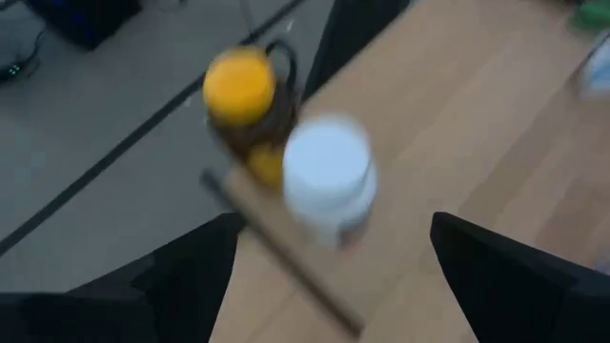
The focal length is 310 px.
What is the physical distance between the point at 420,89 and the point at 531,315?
318 mm

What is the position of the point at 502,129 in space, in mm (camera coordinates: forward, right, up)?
(314, 200, 47)

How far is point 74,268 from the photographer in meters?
1.353

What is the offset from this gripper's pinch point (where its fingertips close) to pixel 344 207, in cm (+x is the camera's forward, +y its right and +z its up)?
(8.8, 1.4, -0.2)

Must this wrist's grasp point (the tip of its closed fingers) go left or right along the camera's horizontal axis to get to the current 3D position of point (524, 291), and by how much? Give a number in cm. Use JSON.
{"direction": "right", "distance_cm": 3.7}

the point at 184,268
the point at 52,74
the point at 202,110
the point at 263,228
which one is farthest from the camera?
the point at 52,74

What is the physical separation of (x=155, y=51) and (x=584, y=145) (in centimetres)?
201.3

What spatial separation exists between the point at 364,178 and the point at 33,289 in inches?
69.21

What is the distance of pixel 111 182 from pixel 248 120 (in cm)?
159.0

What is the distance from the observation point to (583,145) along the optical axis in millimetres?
439

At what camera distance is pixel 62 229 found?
1440mm

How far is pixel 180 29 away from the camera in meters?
1.867

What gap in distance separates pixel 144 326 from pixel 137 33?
2.295 meters

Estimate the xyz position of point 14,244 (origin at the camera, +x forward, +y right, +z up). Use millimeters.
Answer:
(1440, -1378, -329)

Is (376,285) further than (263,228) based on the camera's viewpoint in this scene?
No

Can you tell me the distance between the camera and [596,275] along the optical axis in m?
0.062

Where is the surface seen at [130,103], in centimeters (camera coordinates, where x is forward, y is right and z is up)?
(168.8, -97.7, 39.2)

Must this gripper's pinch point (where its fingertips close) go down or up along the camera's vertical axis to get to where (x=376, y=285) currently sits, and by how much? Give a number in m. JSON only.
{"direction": "down", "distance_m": 0.079}

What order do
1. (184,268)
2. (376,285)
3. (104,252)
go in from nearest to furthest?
(184,268) → (376,285) → (104,252)

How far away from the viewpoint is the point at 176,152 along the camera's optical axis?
151.9 centimetres

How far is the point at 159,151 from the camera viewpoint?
153.7 centimetres

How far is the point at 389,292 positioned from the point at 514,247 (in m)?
0.211

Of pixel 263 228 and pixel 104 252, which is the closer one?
pixel 263 228

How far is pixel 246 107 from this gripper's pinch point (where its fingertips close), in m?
0.120

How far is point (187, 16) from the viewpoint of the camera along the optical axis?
190.1 centimetres

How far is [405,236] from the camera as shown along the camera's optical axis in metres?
0.286
